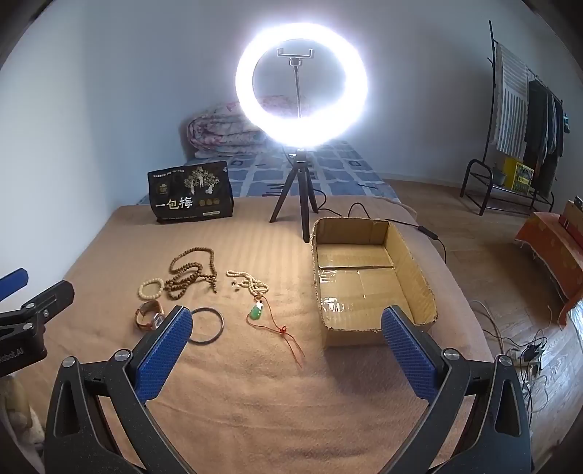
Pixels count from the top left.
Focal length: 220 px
Operator: Give me the range from the camera to the spot at (105, 225). Use inches.
Robot: 22.9 inches
Operator: From where the camera sits, does the spot at (411, 166) lie nearer than the spot at (409, 396)?
Robot: nope
Operator: Depth check: is the spot at (394, 367) in front of the spot at (414, 98) from the camera's point of view?
Robot: yep
Operator: Work out how far the spot at (197, 379) is from the camera's viewpoint. Use inches.
Robot: 9.9 inches
Operator: Let me know the depth of the spot at (413, 72). Use inches.
Robot: 46.6 inches
